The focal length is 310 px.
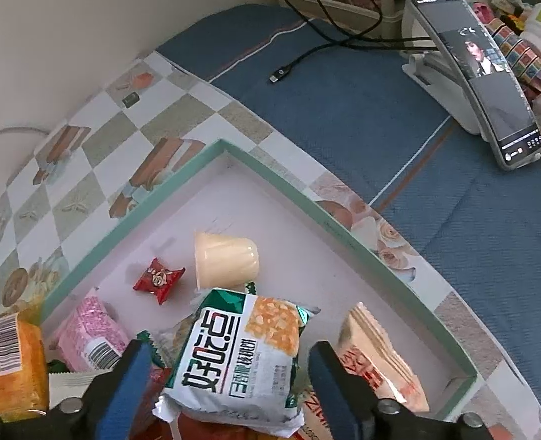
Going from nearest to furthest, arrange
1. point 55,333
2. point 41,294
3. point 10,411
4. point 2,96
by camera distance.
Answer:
1. point 10,411
2. point 55,333
3. point 41,294
4. point 2,96

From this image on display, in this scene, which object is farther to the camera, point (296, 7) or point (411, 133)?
point (296, 7)

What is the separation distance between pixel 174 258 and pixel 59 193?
0.188 metres

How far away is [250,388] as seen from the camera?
103 mm

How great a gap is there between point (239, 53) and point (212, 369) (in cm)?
33.9

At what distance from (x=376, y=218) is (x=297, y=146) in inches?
3.39

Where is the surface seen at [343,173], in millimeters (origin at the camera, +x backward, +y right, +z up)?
(-222, 54, 35)

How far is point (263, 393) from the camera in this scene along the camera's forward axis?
0.102m

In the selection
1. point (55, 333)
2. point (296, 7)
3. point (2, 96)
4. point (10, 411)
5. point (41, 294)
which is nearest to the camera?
point (10, 411)

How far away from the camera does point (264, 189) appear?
0.219m

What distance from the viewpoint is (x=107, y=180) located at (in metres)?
0.268

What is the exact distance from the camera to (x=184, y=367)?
0.106 m

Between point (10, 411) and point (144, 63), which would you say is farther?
point (144, 63)

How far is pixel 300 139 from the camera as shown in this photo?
0.244 metres

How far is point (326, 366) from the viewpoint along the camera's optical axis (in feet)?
0.299

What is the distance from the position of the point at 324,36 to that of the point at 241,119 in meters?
0.171

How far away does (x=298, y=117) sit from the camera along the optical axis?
0.257 metres

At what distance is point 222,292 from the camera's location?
13.6cm

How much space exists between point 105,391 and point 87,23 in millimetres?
441

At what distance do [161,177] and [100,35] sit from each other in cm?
27.3

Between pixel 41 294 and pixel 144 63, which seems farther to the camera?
pixel 144 63

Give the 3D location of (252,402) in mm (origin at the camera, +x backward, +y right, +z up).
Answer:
(-100, -5, -68)

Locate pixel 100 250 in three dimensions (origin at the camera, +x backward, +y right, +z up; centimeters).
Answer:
(-20.1, -12.5, -2.0)
